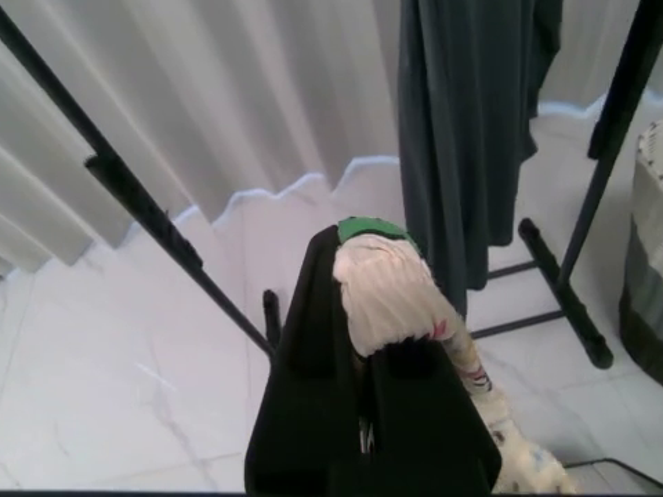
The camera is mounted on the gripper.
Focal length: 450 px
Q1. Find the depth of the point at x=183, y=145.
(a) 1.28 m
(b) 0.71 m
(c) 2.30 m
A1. (a) 1.28 m

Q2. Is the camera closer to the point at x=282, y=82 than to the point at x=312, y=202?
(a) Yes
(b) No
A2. (a) Yes

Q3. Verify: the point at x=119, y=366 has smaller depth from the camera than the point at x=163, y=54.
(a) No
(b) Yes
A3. (a) No

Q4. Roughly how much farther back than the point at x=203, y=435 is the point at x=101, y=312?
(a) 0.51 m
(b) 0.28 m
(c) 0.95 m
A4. (b) 0.28 m

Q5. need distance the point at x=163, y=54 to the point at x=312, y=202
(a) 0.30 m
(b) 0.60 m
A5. (b) 0.60 m

